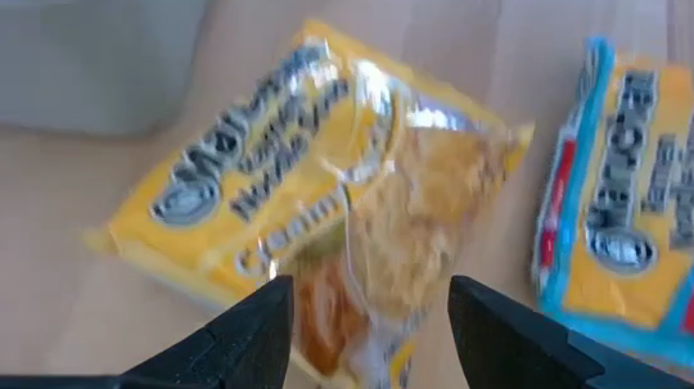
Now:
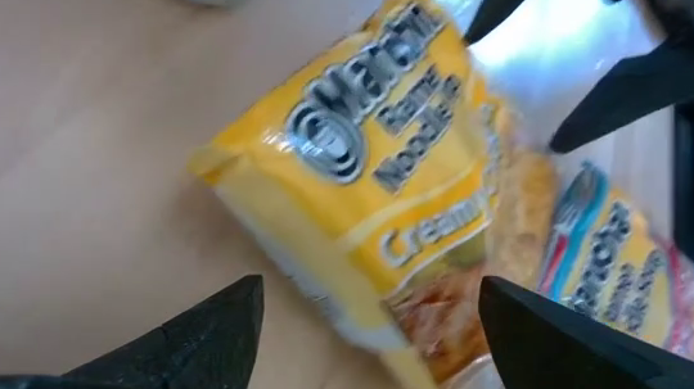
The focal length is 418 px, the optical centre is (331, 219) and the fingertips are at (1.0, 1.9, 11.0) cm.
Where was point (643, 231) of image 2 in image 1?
[685, 86]
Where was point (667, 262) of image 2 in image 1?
out of view
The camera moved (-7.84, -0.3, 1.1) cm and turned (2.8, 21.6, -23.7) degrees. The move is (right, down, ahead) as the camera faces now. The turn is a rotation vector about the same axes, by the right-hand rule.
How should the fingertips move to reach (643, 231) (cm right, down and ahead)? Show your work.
Same point in image 1: (685, 86)
Lens distortion: small
Corrected for the turn = (685, 86) rotated by (-2.8, -21.6, 23.7) degrees = (487, 225)
Shift in x = 487 - 643 = -156 px
Pixels from centre = 487 - 331 = 156 px
Depth = (focal length × move right - pixels from centre × move ahead) / shift = (418 × (-7.84) - 156 × 1.1) / (-156) = (-3277.12 - 171.6) / (-156) = -3448.72 / (-156) = 22.1 cm
Right of the camera ≈ 16.7 cm
Down from the camera ≈ 0.7 cm
From the fingertips = (right, down, depth) - fingertips = (16.7, 0.7, 22.1) - (1.0, 1.9, 11.0) = (15.7, -1.2, 11.1) cm
Is that point where the fingertips would close? no
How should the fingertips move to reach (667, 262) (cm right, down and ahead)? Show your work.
Same point in image 1: out of view, so can't triangulate
Depth ≈ 21.1 cm
Right of the camera ≈ 17.2 cm
Down from the camera ≈ 2.2 cm
From the fingertips = (right, down, depth) - fingertips = (17.2, 2.2, 21.1) - (1.0, 1.9, 11.0) = (16.2, 0.3, 10.1) cm
Is that point where the fingertips would close? no
